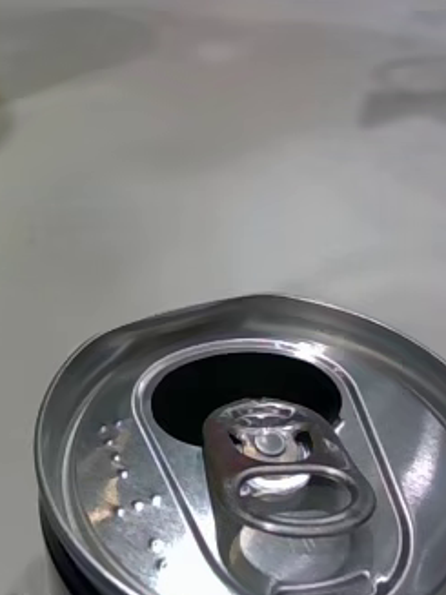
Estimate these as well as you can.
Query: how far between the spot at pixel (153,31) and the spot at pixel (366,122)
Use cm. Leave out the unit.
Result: 25.4
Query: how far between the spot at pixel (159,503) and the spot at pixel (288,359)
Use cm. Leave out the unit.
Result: 3.0
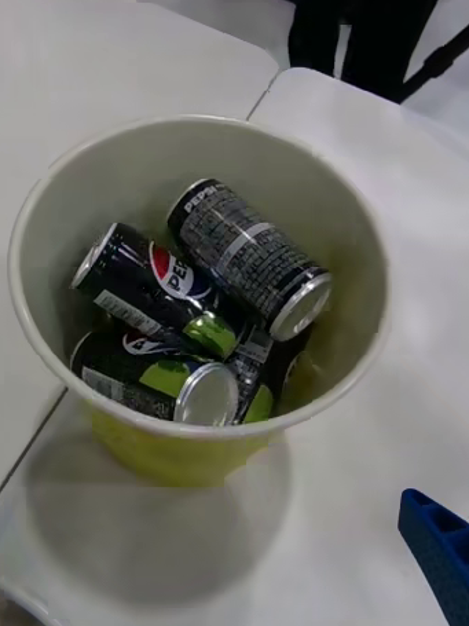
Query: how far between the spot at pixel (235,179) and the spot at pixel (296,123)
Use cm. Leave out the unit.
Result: 36.5
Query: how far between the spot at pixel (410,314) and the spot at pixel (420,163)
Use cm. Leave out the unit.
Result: 22.5
